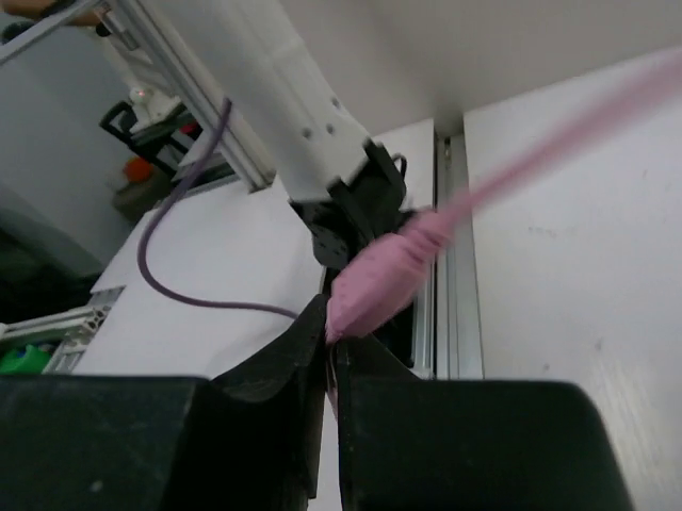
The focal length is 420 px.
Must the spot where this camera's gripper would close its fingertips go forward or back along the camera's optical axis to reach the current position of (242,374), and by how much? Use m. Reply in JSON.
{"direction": "back", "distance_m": 0.069}

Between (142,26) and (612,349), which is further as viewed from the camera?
(142,26)

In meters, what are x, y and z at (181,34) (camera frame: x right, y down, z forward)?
(-0.104, -0.134, 0.255)

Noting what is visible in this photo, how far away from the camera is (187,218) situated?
760 millimetres

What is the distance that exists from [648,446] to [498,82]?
0.463 metres

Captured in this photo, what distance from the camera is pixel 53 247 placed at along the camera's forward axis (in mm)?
2183

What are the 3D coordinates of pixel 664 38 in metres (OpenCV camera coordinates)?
(0.374, -0.255, 0.494)

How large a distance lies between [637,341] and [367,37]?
0.459m

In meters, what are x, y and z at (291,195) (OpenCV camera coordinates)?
(-0.046, -0.045, 0.329)

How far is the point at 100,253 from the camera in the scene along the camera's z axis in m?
2.261

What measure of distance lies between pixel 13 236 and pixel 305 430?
263.7cm

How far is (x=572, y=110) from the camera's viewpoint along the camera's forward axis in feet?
1.622

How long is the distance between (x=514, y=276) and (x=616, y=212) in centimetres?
10.9

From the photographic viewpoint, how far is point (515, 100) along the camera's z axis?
0.558 meters

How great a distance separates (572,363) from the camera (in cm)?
30.2

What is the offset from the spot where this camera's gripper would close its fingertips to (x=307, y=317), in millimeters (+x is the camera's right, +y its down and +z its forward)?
(-6, 0, -29)

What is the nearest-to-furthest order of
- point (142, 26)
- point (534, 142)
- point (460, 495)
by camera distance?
1. point (460, 495)
2. point (534, 142)
3. point (142, 26)

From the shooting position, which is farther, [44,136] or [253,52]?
[44,136]

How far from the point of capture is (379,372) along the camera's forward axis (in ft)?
0.267

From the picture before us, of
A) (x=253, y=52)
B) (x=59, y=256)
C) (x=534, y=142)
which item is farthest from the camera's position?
(x=59, y=256)

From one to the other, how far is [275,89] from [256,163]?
17.47 inches

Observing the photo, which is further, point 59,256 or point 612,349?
point 59,256

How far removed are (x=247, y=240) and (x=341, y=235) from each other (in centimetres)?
32.4

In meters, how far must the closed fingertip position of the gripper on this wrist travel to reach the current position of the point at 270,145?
0.187

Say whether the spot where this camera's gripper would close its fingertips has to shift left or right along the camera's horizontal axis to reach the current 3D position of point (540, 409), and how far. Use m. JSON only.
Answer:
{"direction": "right", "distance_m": 0.021}

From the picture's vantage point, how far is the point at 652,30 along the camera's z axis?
0.489 m

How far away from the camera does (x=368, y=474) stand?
2.9cm
